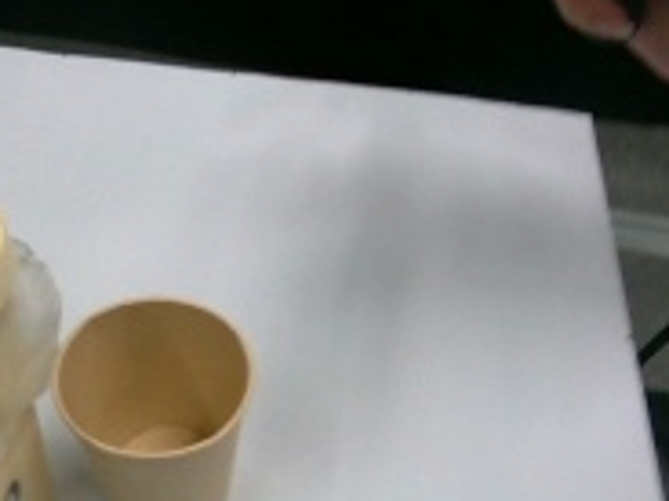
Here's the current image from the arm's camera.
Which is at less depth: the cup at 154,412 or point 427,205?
the cup at 154,412
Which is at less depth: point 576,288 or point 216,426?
point 216,426
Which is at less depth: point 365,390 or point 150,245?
point 365,390
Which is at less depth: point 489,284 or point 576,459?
point 576,459
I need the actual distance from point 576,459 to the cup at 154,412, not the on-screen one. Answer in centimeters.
roughly 19.6 cm
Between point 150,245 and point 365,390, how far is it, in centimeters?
roughly 15.2 cm
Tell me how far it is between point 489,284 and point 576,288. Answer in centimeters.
roughly 4.9 cm
